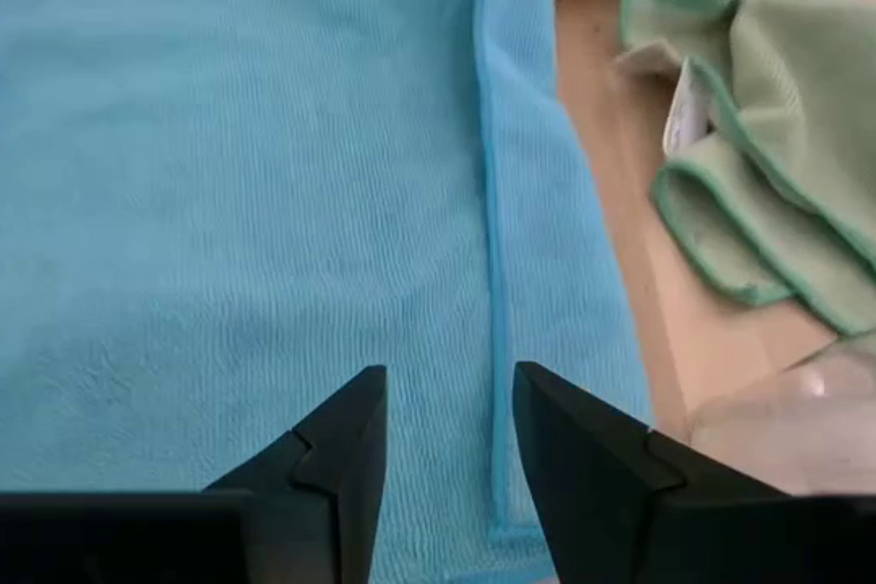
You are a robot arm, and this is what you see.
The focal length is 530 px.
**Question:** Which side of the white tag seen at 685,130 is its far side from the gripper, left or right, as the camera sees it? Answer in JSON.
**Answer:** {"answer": "right"}

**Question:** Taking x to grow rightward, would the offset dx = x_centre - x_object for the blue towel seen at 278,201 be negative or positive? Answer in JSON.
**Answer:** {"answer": "positive"}

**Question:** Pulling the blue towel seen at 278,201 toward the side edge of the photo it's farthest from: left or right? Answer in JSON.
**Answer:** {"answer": "right"}

